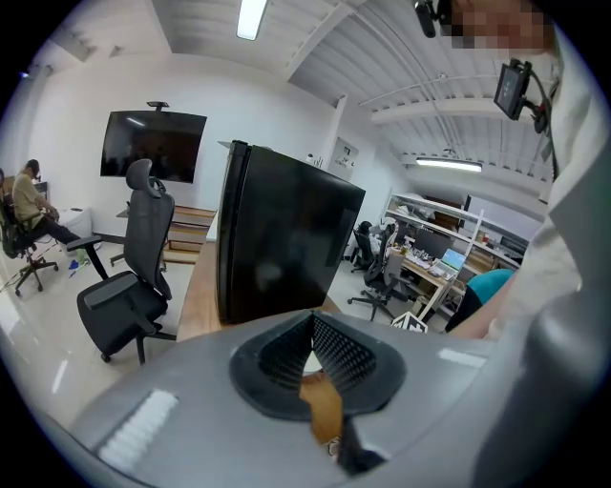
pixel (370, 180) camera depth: 2.58 m
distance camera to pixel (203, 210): 1.57 m
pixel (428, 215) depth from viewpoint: 3.26 m
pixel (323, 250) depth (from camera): 0.43 m
